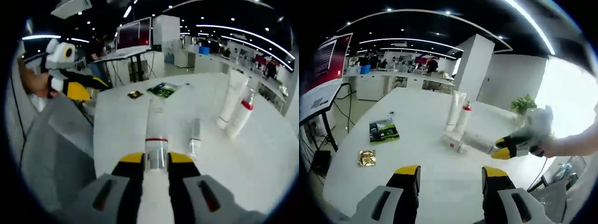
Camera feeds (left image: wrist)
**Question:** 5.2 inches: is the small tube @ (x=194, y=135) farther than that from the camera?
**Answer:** yes

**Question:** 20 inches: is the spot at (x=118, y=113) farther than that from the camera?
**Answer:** no

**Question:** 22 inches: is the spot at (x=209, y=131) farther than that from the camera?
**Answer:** no

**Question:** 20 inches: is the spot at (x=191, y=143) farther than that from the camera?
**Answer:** no

